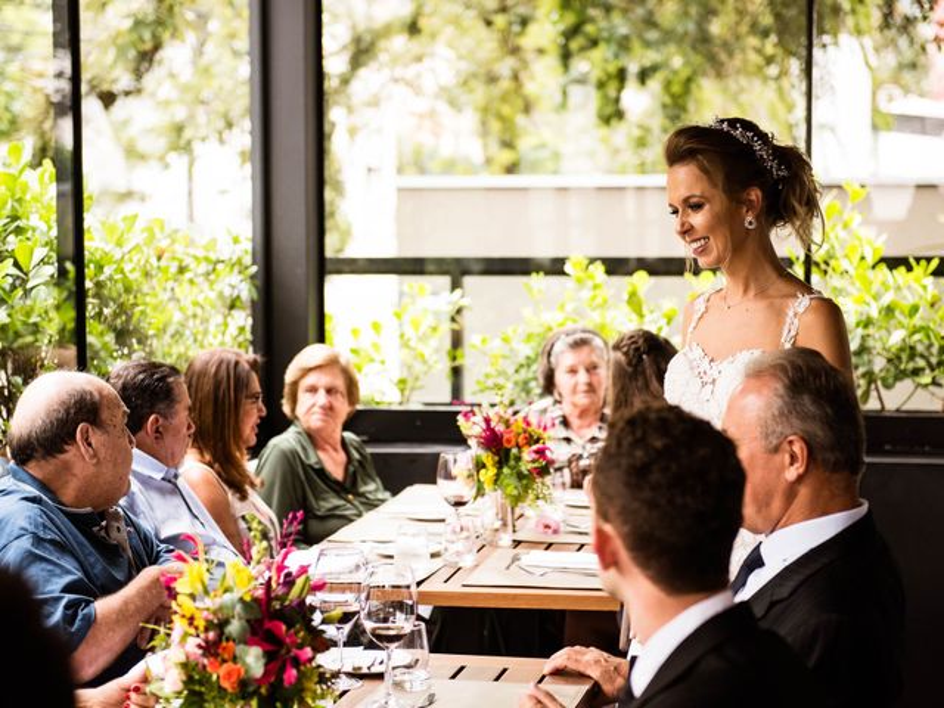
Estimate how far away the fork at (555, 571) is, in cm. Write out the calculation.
Opposite edges: (520, 569), (598, 573)
Physical size ≈ 22.0 cm
Size in pixels = √((598 − 520)² + (573 − 569)²) = 78 px
Focal length ≈ 1350 px
Distance = focal length × physical size ÷ size in pixels = 1350 × 22.0 ÷ 78 = 380.8 cm
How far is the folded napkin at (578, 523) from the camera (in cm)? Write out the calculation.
Opposite edges: (562, 523), (591, 524)
Physical size ≈ 10.0 cm
Size in pixels = √((591 − 562)² + (524 − 523)²) = 29 px
Distance = focal length × physical size ÷ size in pixels = 1350 × 10.0 ÷ 29 = 465.5 cm
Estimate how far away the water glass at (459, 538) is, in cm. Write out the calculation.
Opposite edges: (461, 516), (461, 567)
Physical size ≈ 15.2 cm
Size in pixels = 567 − 516 = 51 px
Distance = focal length × physical size ÷ size in pixels = 1350 × 15.2 ÷ 51 = 402.4 cm
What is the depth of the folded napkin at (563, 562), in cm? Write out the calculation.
Opposite edges: (518, 559), (597, 562)
Physical size ≈ 22.9 cm
Size in pixels = √((597 − 518)² + (562 − 559)²) = 79 px
Distance = focal length × physical size ÷ size in pixels = 1350 × 22.9 ÷ 79 = 391.3 cm
